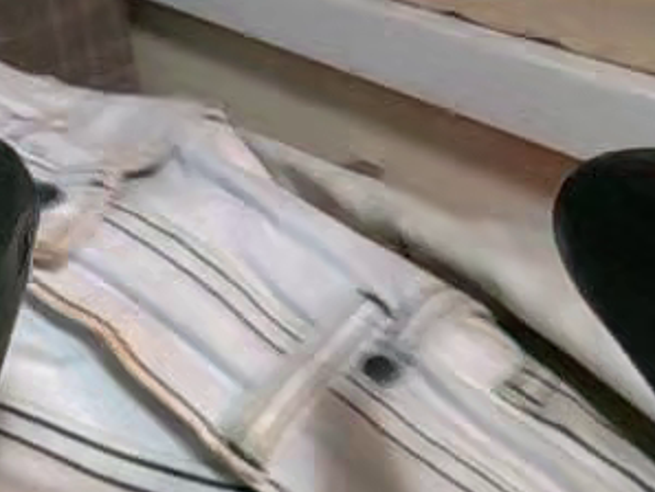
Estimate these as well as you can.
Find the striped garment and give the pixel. (379, 385)
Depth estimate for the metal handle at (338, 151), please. This photo doesn't show any metal handle.
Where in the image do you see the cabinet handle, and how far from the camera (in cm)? I don't see a cabinet handle.
